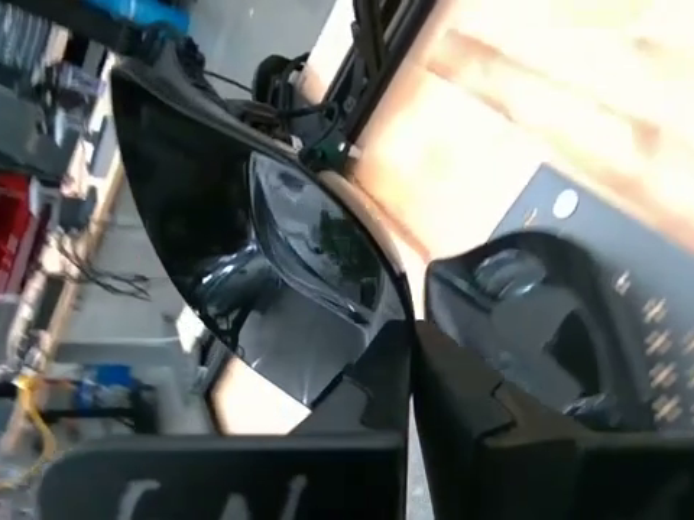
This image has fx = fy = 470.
1. What's the depth of the spot at (662,354) in this frame in centimetres?
16 centimeters
2. How far away does the spot at (35,150) sit from the point where this was shot in centimetres?
300 centimeters
3. Looking at this photo, is the spot at (16,285) or the spot at (201,224) farther from where the picture was taken?
The spot at (16,285)
4. the depth at the spot at (532,46) in centimetres?
39 centimeters
5. The spot at (408,393) is it farther from camera than the spot at (479,256)? Reply YES or NO.
NO
6. Please give distance of the spot at (35,150) from the spot at (479,256). [centimetres]
350 centimeters
7. What distance is there between the spot at (662,354) and the spot at (201,224) in centimetres?
16 centimeters
